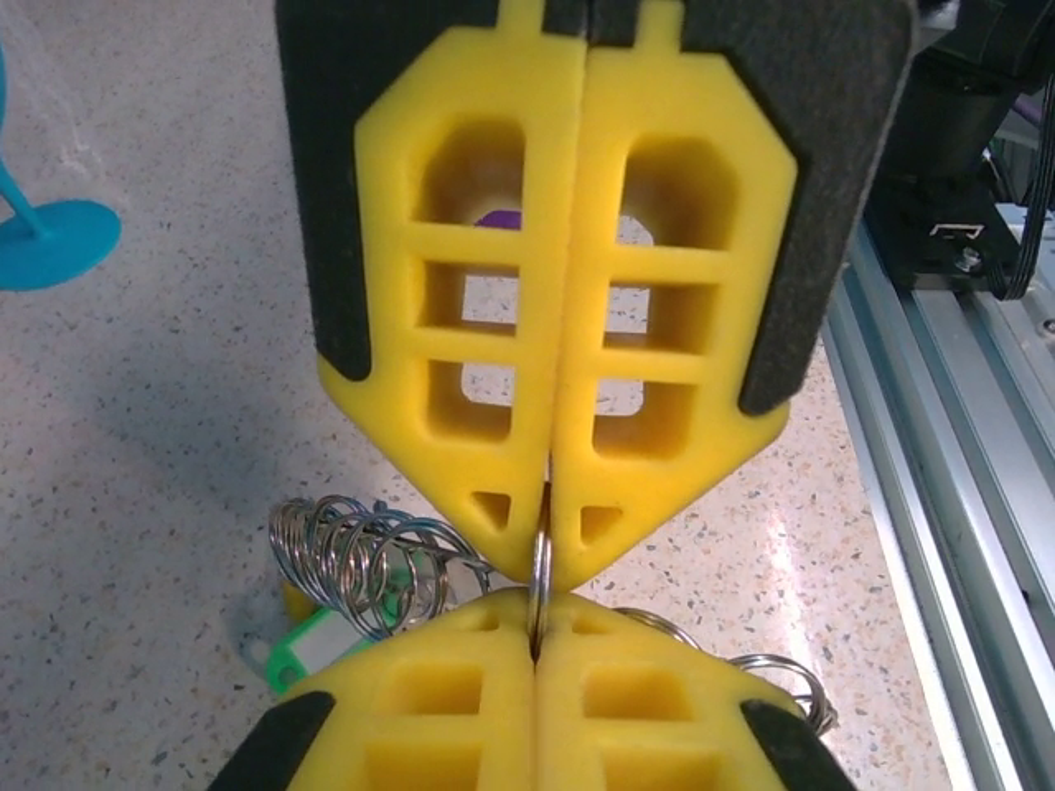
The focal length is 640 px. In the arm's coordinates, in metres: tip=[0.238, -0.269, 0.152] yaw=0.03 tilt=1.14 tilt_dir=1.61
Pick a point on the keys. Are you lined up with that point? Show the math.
Keys: pixel (322, 643)
Spot straight below the gripper: (536, 630)
Offset right in the picture ~ -0.073 m
Offset up in the picture ~ 0.035 m (measured parallel to the ground, though from here the point appears below the landing spot)
Picture right, in the arm's axes = (cos(yaw), sin(yaw)) = (cos(0.03), sin(0.03)) = (1.000, 0.030)
Picture up, in the arm's axes = (-sin(yaw), cos(yaw)) = (-0.030, 1.000)
Move = offset right * picture right + offset up * picture up = -0.073 * (1.000, 0.030) + 0.035 * (-0.030, 1.000) = (-0.074, 0.033) m
Goal = tip + move = (0.238, -0.269) + (-0.074, 0.033) = (0.164, -0.236) m
Length of the move = sqrt((-0.074)**2 + 0.033**2) = 0.081 m
Lined up (within 0.02 m)? 0.081 >= 0.02, so no
